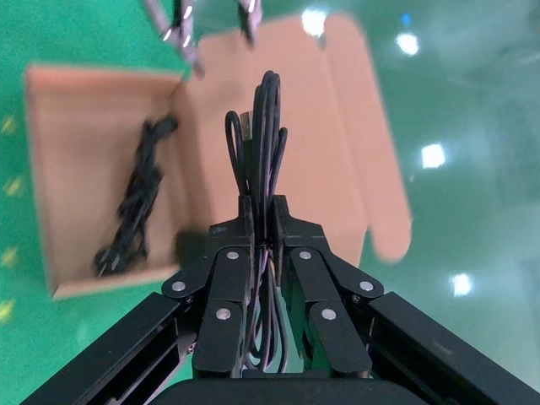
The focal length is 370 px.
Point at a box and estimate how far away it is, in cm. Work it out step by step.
Position in the image: (90, 105)
Edge pixels: (33, 173), (389, 133)
Size in the image = √((389 - 33)² + (173 - 133)²) = 358 px
Real size ≈ 41.1 cm
Depth = focal length × real size / size in the image = 370 × 41.1 / 358 = 42.5 cm
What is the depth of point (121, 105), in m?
0.481
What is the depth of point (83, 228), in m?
0.426
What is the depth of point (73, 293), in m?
0.402
